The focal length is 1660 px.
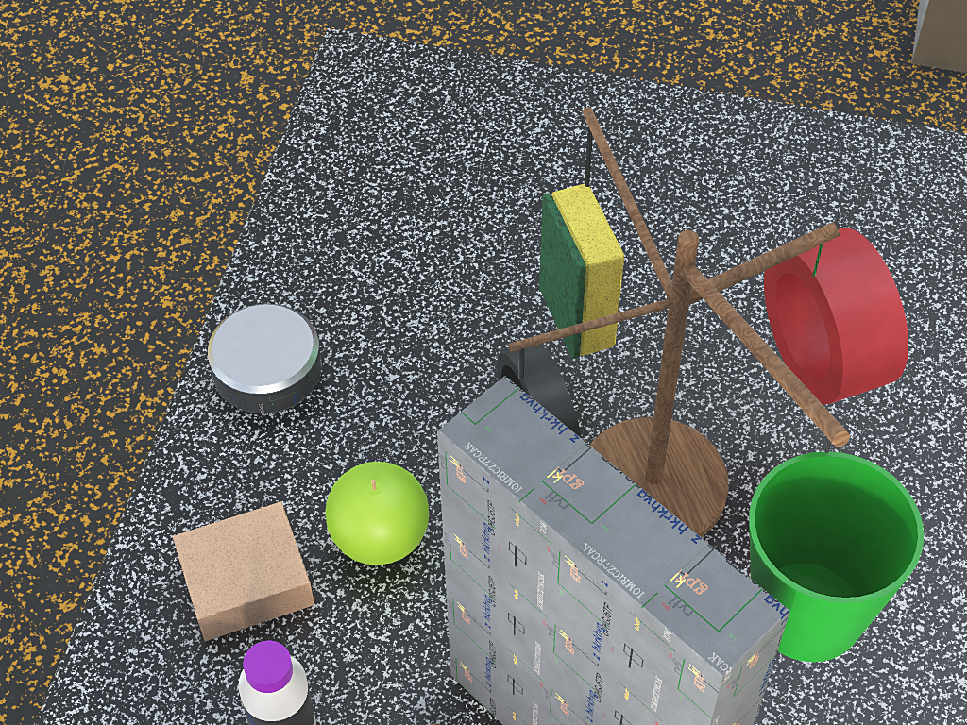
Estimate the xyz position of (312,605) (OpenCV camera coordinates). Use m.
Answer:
(-0.121, 0.172, 1.177)

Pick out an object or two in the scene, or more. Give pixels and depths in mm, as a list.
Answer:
- sponge (580, 267): 1128 mm

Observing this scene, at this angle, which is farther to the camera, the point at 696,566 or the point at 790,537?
the point at 790,537

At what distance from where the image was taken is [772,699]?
113.4 cm

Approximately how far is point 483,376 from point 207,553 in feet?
0.863

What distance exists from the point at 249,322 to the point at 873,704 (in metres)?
0.539

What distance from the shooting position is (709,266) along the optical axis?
135.2 cm

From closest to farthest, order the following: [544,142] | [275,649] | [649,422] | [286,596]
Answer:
[275,649], [286,596], [649,422], [544,142]

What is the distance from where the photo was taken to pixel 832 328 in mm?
1076

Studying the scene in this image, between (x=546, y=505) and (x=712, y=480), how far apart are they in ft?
1.246

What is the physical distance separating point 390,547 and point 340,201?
36.2cm

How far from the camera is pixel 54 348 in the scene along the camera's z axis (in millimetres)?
2311

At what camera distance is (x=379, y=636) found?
3.818 ft

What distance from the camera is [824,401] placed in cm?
112.4

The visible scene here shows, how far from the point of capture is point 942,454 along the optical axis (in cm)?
124.7

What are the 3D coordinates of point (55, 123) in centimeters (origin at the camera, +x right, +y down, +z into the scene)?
(-66.0, -36.9, 255.9)

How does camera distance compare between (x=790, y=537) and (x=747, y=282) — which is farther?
(x=747, y=282)

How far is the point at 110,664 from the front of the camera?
3.784ft
